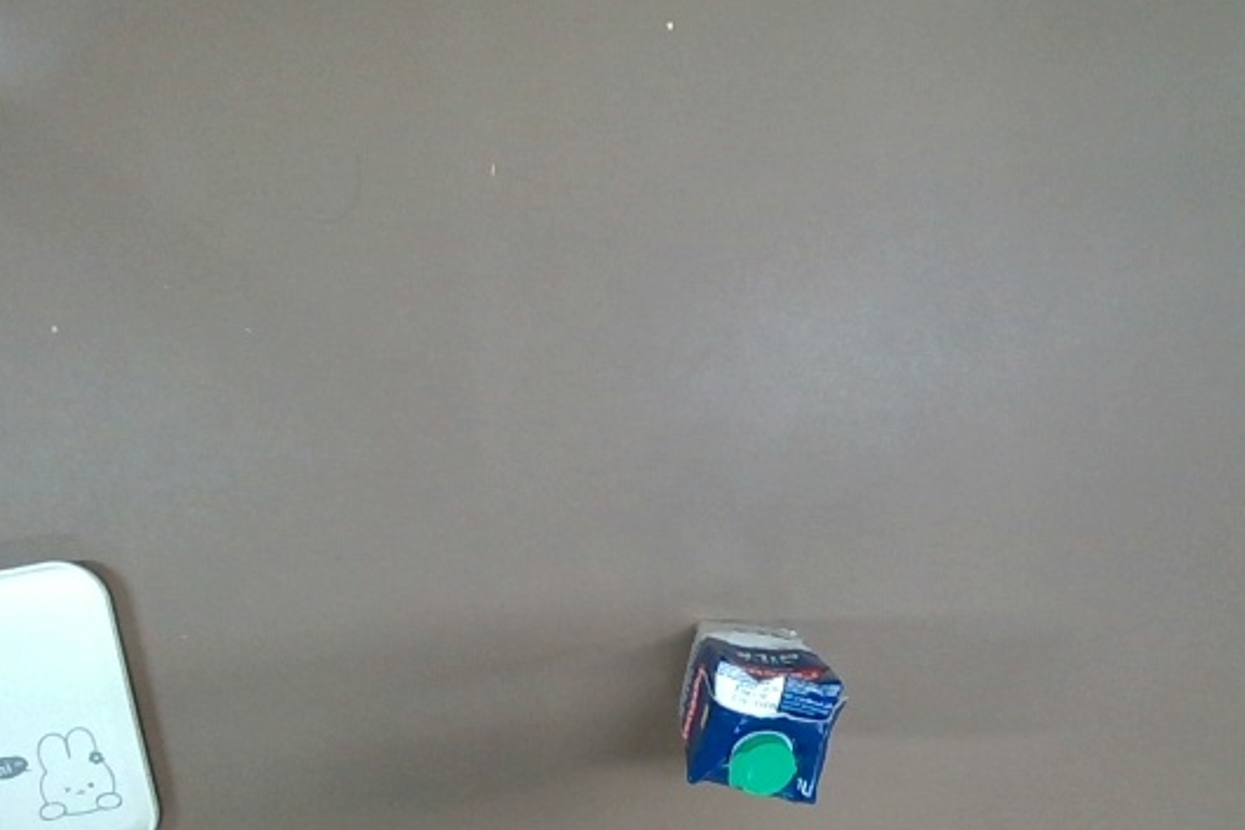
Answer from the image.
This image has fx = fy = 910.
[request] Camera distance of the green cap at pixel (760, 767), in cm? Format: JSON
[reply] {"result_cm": 45.1}
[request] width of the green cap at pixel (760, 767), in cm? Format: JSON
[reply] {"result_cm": 3.3}
